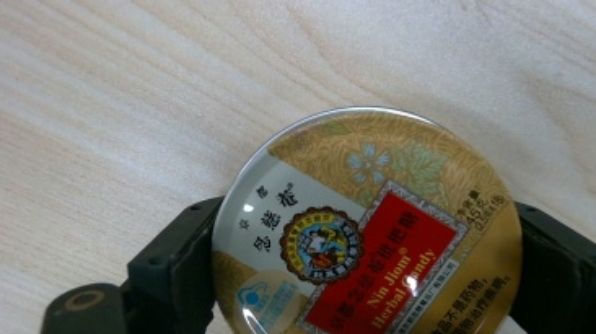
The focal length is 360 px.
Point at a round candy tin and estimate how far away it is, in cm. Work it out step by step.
Location: (367, 259)
Edge pixels: (214, 248), (520, 248)
Apparent size = 520 - 214 = 306 px
True size ≈ 6.1 cm
Distance from the camera = focal length × true size / apparent size = 360 × 6.1 / 306 = 7.2 cm
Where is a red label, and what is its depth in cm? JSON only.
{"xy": [360, 303], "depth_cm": 7.7}
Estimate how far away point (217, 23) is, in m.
0.088
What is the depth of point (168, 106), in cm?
9.4
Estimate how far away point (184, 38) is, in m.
0.089
